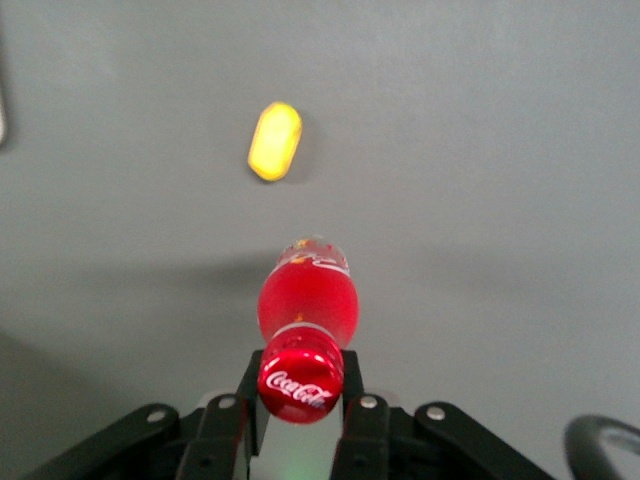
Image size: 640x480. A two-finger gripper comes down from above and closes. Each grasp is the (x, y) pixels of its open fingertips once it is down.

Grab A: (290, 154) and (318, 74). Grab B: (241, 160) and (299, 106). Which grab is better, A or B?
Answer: B

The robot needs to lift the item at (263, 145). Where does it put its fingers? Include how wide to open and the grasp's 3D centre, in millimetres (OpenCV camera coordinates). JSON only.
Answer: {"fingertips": [[247, 132], [303, 152]], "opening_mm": 65, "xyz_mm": [-54, -109, 428]}

